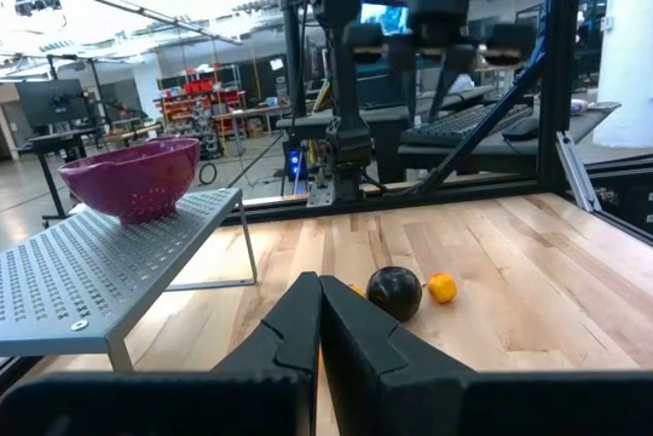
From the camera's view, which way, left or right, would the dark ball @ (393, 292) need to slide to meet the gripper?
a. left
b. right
a.
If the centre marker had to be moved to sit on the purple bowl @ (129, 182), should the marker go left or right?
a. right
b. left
b.
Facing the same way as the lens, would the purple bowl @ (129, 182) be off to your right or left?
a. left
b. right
a.
